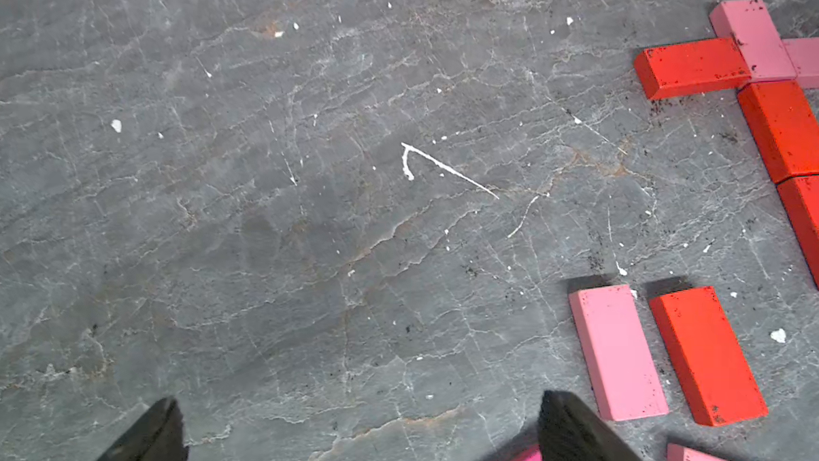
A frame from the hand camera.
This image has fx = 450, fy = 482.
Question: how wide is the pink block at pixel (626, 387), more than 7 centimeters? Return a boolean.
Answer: false

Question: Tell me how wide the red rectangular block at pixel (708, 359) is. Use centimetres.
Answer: 3.4

